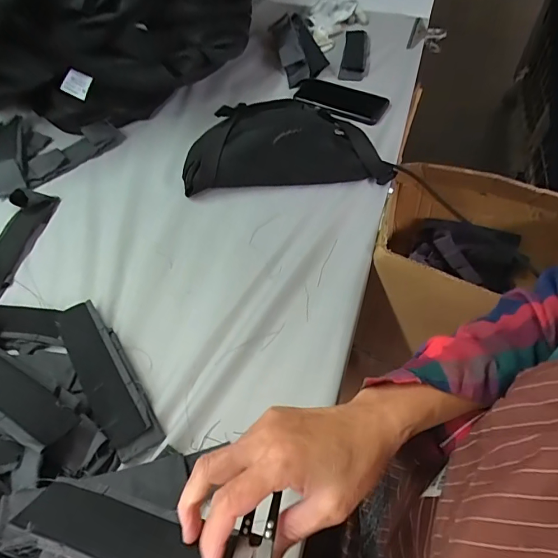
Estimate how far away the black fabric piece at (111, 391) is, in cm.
44.1
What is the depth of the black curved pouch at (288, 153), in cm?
62.0
